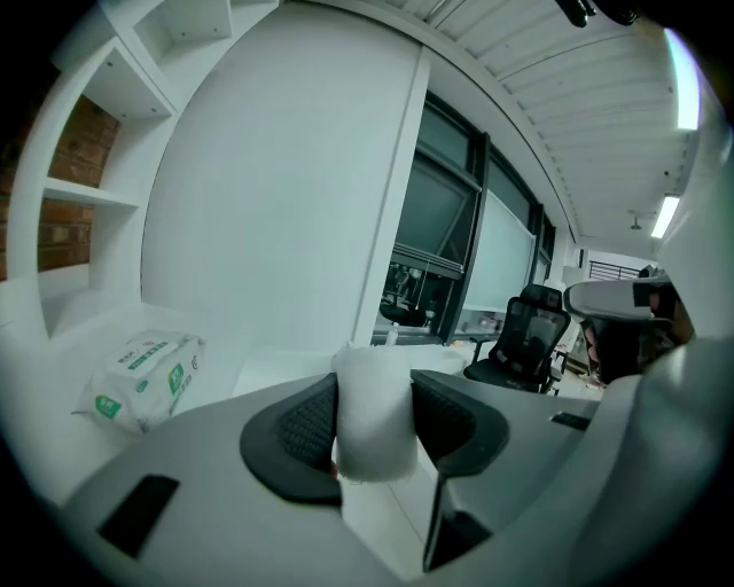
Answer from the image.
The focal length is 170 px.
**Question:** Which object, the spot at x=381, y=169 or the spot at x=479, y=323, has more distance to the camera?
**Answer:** The spot at x=479, y=323

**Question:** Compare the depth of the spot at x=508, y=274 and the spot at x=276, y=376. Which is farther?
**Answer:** The spot at x=508, y=274

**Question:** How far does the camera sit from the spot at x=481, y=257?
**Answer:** 147.3 cm

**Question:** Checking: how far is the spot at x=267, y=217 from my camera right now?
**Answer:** 56.3 cm

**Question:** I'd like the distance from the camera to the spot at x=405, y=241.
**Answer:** 117.2 cm

